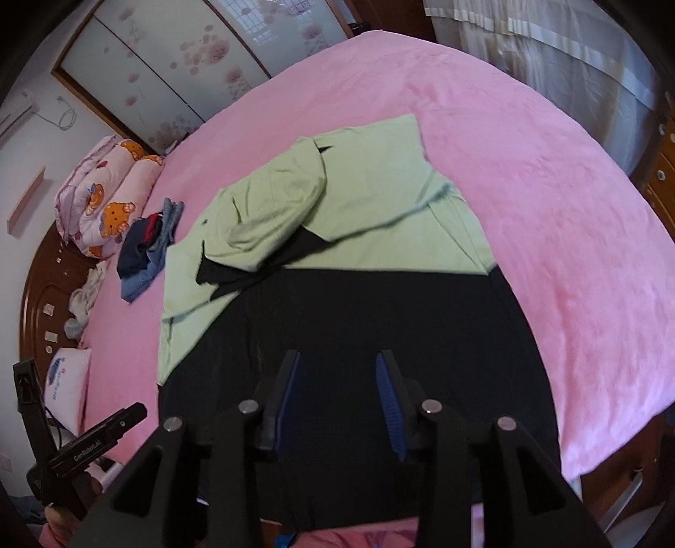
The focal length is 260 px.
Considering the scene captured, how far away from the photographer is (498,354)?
19.0 centimetres

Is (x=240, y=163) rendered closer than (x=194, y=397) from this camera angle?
No

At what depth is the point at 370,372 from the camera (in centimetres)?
23.2

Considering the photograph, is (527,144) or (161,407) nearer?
(527,144)

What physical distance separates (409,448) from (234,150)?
0.843 metres

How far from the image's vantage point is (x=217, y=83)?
140.3 centimetres

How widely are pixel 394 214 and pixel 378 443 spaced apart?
24.2cm

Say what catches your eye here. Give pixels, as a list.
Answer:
- rolled bear-print quilt (110, 202)

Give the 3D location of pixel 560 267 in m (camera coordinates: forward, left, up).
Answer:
(0.184, -0.218, 0.021)

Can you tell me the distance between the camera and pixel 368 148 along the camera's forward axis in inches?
14.17

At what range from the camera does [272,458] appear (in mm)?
62

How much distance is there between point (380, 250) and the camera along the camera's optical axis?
283mm

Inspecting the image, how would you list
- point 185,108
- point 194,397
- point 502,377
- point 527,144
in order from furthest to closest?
point 185,108 → point 194,397 → point 527,144 → point 502,377

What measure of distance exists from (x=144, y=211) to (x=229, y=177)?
0.855 meters

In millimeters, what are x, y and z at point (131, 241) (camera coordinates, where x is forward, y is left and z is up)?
(575, 614, 140)

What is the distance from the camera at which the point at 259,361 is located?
29.2cm

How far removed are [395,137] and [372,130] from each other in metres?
0.060

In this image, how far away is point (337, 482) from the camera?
200 mm
